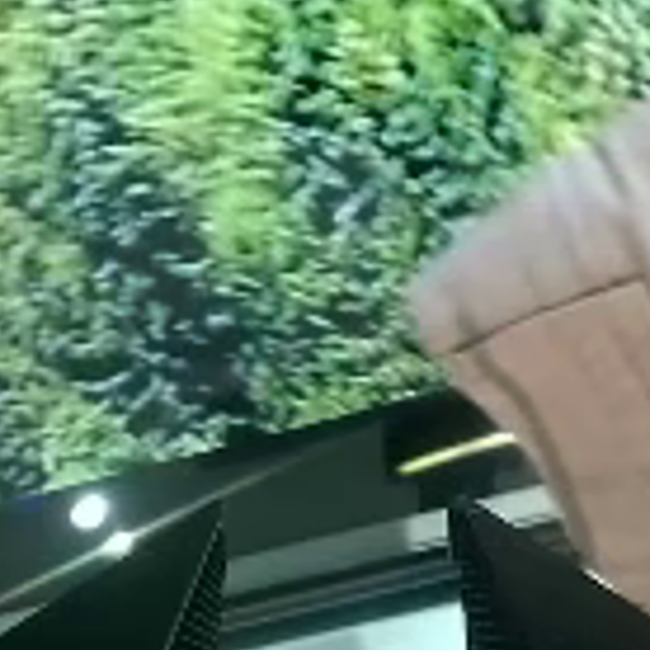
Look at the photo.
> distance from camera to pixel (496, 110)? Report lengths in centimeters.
The depth is 27.3 centimeters.
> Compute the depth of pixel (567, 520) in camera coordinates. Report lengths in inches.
Estimated at 12.7 inches.
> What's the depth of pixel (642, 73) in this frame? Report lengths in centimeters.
It's roughly 26.7 centimeters from the lens.
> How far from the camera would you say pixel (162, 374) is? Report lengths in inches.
Somewhere near 12.3 inches.
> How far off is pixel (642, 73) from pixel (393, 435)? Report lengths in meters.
About 0.117 meters.
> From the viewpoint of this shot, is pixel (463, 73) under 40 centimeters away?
yep
